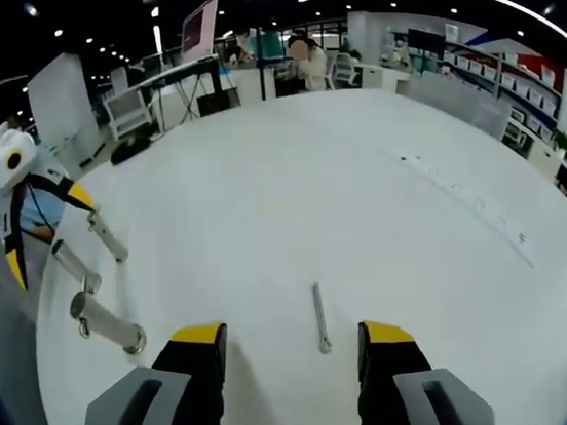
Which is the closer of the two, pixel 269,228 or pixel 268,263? Pixel 268,263 is in front.
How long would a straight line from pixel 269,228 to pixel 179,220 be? I get 105 millimeters.
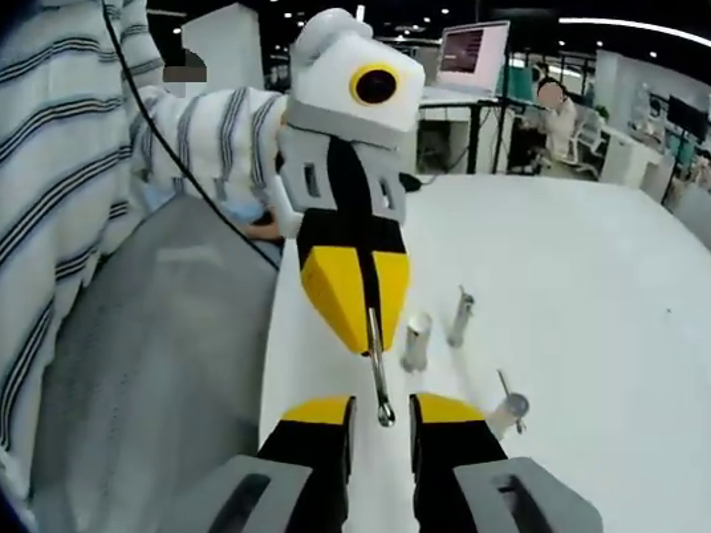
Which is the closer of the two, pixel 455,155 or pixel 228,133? Pixel 228,133 is in front.
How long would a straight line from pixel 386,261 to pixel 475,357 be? I get 177 millimeters.
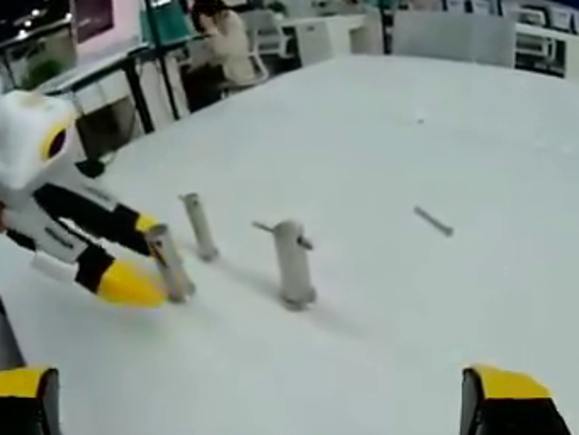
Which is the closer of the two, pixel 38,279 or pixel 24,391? Pixel 24,391 is in front.
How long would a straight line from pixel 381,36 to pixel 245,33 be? I get 1989 millimeters.
